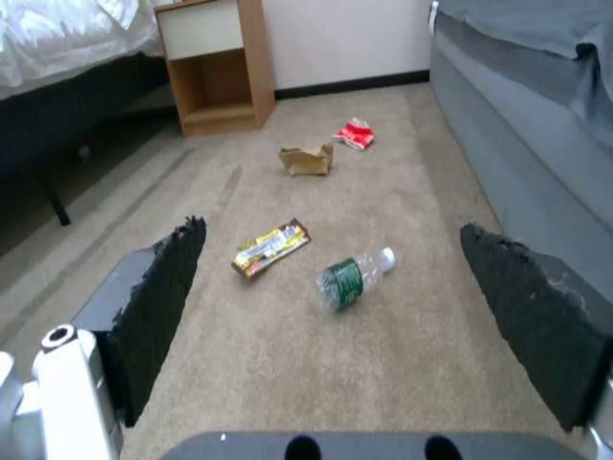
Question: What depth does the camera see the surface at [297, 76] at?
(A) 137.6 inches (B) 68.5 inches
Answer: (B) 68.5 inches

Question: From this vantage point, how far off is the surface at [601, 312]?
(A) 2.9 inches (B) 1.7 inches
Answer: (A) 2.9 inches

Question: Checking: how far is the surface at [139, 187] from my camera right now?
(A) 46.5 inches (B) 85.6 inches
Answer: (A) 46.5 inches

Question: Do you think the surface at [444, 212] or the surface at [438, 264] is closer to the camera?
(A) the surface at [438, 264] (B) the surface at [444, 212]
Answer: (A) the surface at [438, 264]

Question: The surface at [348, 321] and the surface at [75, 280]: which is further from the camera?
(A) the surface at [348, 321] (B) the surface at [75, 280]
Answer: (B) the surface at [75, 280]

